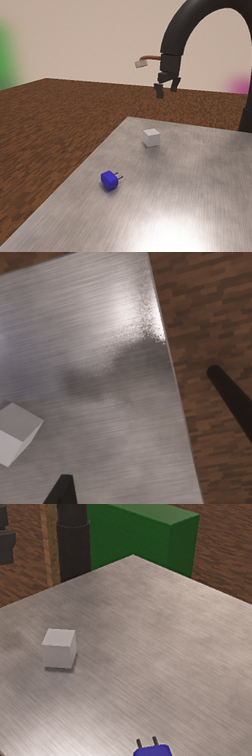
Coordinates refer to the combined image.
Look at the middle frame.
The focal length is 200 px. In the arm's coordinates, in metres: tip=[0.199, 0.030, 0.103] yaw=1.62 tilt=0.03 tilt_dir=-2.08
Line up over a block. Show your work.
Block: at (9, 433)
Spot straight below the gripper: (164, 402)
Gap right in the picture ~ -0.152 m
Gap up in the picture ~ -0.020 m
Picture right, in the arm's axes = (cos(yaw), sin(yaw)) = (cos(1.62), sin(1.62)) = (-0.049, 0.999)
Picture up, in the arm's axes = (-sin(yaw), cos(yaw)) = (-0.999, -0.049)
Move = gap right * picture right + gap up * picture up = -0.152 * (-0.049, 0.999) + (-0.020) * (-0.999, -0.049) = (0.027, -0.151) m
Goal = tip + move = (0.199, 0.030) + (0.027, -0.151) = (0.226, -0.121) m
Length of the move = sqrt(0.027**2 + (-0.151)**2) = 0.153 m
Already lined up (within 0.02 m)? 0.153 >= 0.02, so no
